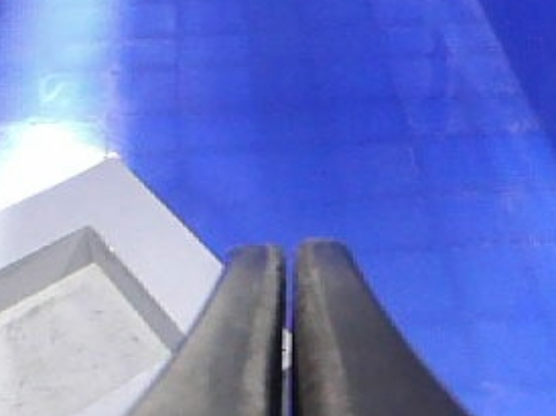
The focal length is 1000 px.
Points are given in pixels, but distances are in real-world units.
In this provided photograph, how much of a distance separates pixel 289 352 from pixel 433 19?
39.5 centimetres

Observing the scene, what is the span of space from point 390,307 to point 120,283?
112mm

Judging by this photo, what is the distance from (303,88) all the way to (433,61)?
63 mm

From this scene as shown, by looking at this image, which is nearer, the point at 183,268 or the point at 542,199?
the point at 183,268

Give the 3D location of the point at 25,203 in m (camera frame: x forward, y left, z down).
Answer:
(0.282, 0.070, -0.001)

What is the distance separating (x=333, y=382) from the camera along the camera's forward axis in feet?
0.291

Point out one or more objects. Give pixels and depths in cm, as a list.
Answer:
- gray block [17, 354]: 26.4 cm

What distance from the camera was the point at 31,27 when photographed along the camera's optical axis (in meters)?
0.485

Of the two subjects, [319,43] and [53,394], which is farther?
[319,43]

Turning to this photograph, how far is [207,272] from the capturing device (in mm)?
266

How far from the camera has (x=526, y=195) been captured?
39.0cm

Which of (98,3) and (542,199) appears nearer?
(542,199)

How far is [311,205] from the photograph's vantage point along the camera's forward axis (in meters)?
0.389

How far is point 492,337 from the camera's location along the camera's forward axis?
34.1 centimetres

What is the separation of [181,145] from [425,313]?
12.8 centimetres

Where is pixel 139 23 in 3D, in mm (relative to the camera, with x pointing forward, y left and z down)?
(486, 68, -90)

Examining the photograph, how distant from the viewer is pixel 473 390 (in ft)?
1.073

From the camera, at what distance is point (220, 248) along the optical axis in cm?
37.4
